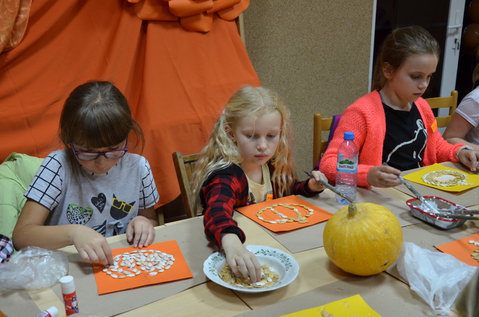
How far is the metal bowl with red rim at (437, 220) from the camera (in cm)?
120.0
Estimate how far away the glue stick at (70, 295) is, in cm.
72.5
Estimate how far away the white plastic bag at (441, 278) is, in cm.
87.5
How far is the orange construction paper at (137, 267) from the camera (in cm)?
93.4
